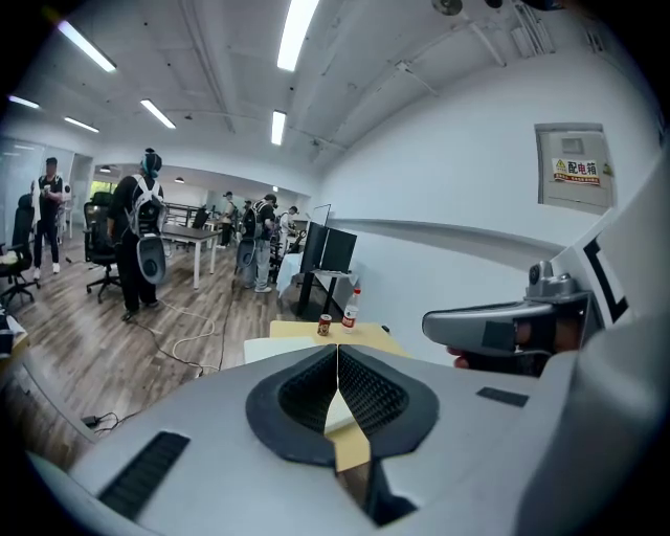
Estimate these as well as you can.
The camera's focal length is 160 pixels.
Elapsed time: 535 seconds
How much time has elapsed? 535 seconds have elapsed.
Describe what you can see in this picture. Past a gripper with dark, textured jaws, a bottle and a can stand on a small table in a white-walled room where several people are standing near desks, office chairs and monitors.
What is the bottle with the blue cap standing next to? The bottle's cap is red; it's next to a can.
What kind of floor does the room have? A wood-look plank floor.
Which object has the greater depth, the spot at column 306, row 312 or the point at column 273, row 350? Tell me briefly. The spot at column 306, row 312 is the farther one.
